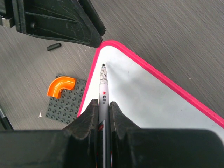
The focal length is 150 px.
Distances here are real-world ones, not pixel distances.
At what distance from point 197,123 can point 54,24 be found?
0.182 metres

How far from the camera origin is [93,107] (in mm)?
122

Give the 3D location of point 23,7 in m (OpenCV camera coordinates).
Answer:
(-0.082, -0.071, 0.138)

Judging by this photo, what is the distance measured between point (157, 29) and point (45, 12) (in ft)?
1.026

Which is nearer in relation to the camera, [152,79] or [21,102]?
[152,79]

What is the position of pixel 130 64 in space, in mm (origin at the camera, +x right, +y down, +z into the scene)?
(20, -22, 167)

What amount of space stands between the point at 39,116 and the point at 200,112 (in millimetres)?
417

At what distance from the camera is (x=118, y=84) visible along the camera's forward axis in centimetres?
19.3

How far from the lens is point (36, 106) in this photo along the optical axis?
0.436 meters

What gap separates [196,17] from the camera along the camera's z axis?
1.249 feet

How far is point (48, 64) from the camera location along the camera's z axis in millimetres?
439

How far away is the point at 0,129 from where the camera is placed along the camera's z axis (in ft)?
1.440

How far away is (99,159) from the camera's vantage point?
9.0 cm

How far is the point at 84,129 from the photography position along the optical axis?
0.079 m

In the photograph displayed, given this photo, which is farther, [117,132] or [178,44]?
[178,44]

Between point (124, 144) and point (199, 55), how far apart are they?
1.315 ft

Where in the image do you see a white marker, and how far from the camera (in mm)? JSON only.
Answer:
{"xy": [103, 87], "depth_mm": 153}

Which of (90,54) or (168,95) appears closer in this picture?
(168,95)
